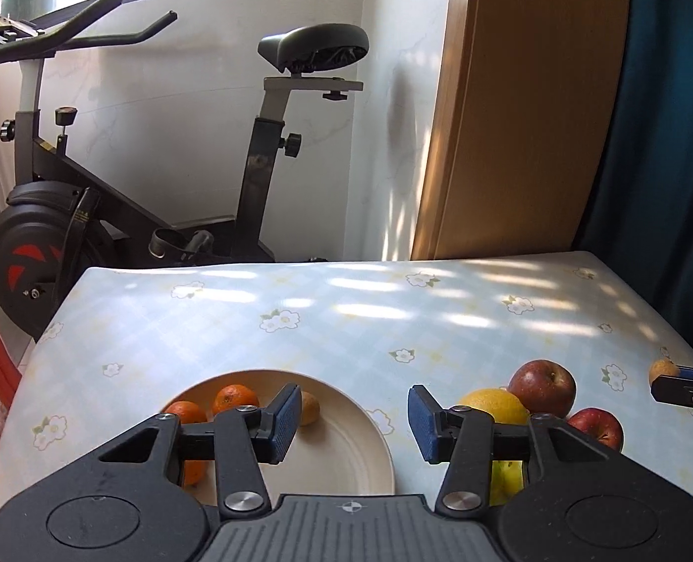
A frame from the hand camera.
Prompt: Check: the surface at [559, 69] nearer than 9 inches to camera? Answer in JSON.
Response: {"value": false}

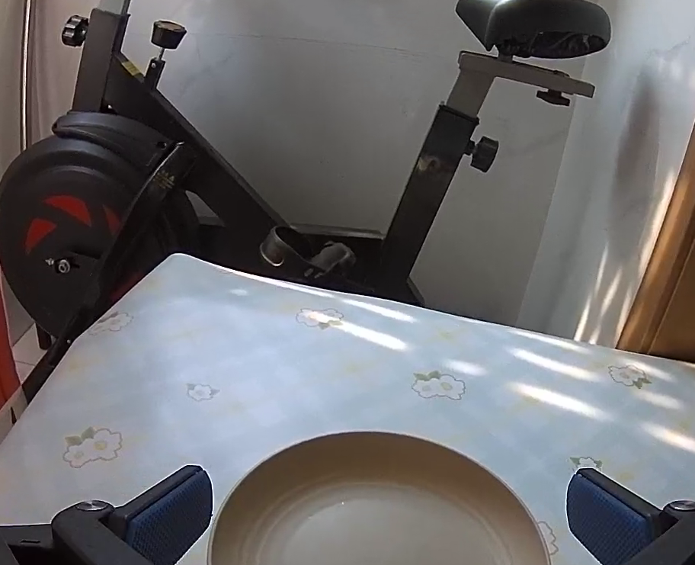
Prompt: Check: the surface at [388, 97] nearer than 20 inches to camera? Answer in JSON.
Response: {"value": false}

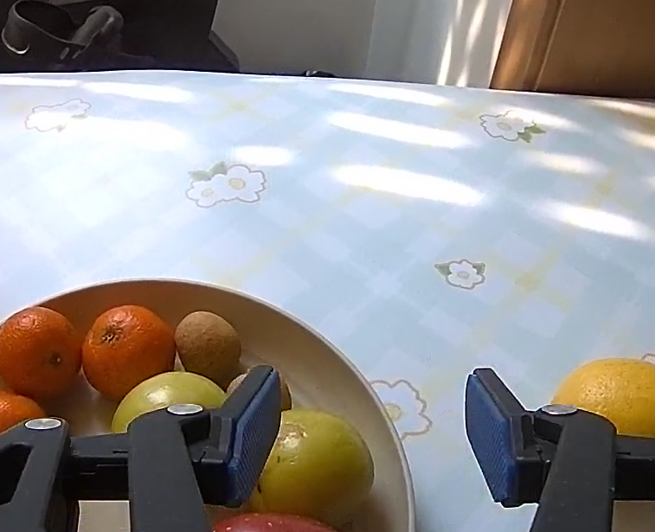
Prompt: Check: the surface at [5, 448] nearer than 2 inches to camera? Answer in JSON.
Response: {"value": false}

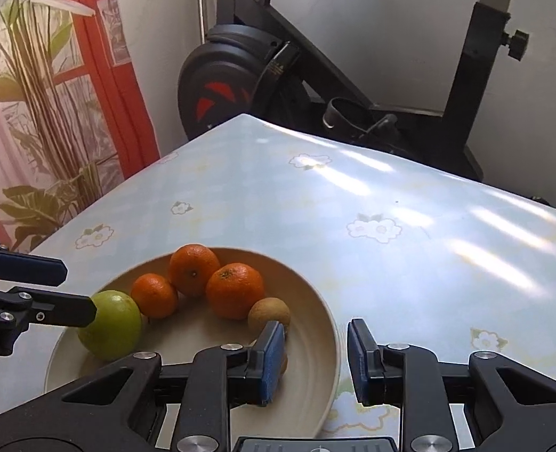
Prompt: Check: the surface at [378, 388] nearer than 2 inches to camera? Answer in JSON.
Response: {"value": false}

